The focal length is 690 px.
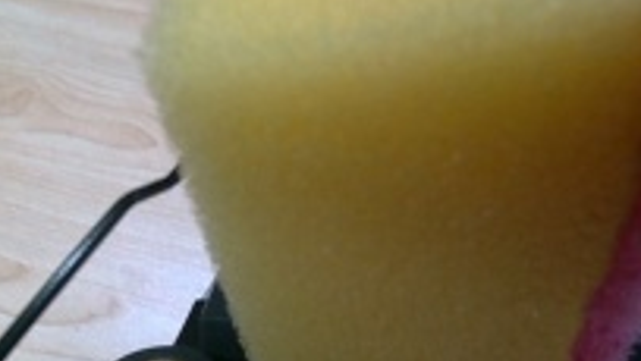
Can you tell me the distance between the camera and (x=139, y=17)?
278 mm

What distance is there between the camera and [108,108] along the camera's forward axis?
0.808ft

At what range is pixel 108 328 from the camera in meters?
0.190

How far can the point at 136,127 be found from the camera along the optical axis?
240 mm

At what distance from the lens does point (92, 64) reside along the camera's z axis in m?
0.262

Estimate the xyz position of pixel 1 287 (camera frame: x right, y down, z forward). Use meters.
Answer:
(-0.093, 0.032, 0.202)

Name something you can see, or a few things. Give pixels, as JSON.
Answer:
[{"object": "yellow sponge", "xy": [425, 211]}]

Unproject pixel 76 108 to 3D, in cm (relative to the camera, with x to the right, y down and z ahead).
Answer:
(-8.5, -2.5, 24.8)

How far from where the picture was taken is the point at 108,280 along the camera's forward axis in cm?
20.1

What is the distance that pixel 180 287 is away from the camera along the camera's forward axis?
0.197 m

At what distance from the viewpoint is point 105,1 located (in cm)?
28.6

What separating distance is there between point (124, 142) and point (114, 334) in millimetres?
73

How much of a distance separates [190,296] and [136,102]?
0.085 m
